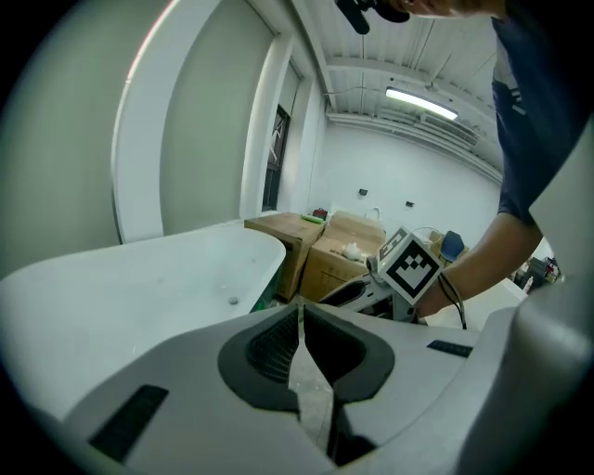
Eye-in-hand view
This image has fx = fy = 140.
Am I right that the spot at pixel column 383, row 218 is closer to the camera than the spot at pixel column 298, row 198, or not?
No
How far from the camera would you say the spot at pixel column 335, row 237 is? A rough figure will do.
4 ft
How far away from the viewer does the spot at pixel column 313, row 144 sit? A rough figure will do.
7 ft
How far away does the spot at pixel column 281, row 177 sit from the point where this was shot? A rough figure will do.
6 ft
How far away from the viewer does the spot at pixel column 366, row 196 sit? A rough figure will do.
10 ft
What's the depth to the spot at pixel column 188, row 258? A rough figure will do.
2 ft
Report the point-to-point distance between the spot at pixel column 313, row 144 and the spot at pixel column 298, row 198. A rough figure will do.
3 ft
